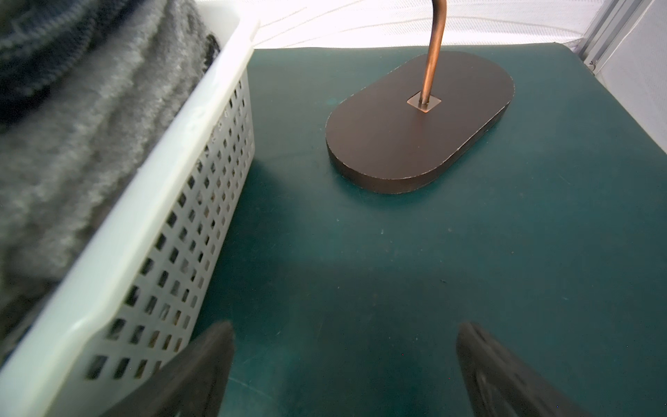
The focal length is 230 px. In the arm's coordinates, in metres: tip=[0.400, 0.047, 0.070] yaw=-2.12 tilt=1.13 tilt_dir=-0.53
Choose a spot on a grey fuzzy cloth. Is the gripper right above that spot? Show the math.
Grey fuzzy cloth: at (75, 149)
Spot straight below the gripper: (347, 362)
Gap right in the picture: about -0.091 m
Gap up in the picture: about 0.044 m
Picture right, in the arm's axes = (cos(yaw), sin(yaw)) = (cos(-2.12), sin(-2.12)) = (-0.522, -0.853)
Picture up, in the arm's axes = (-sin(yaw), cos(yaw)) = (0.853, -0.522)
Move = gap right * picture right + gap up * picture up = -0.091 * (-0.522, -0.853) + 0.044 * (0.853, -0.522) = (0.085, 0.055) m
Goal = tip + move = (0.400, 0.047) + (0.085, 0.055) = (0.485, 0.102) m
Distance to move = sqrt(0.085^2 + 0.055^2) = 0.101 m
Lined up (within 0.02 m)? 0.101 >= 0.02, so no
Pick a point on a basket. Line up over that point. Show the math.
Basket: at (70, 351)
Spot straight below the gripper: (347, 362)
Gap right in the picture: about -0.067 m
Gap up in the picture: about -0.009 m (as if seen from straight overhead; perspective puts the point's pixel above the landing spot)
Picture right, in the arm's axes = (cos(yaw), sin(yaw)) = (cos(-2.12), sin(-2.12)) = (-0.522, -0.853)
Picture up, in the arm's axes = (-sin(yaw), cos(yaw)) = (0.853, -0.522)
Move = gap right * picture right + gap up * picture up = -0.067 * (-0.522, -0.853) + (-0.009) * (0.853, -0.522) = (0.027, 0.062) m
Goal = tip + move = (0.400, 0.047) + (0.027, 0.062) = (0.427, 0.109) m
Distance to move = sqrt(0.027^2 + 0.062^2) = 0.068 m
Lined up already (within 0.02 m)? 0.068 >= 0.02, so no
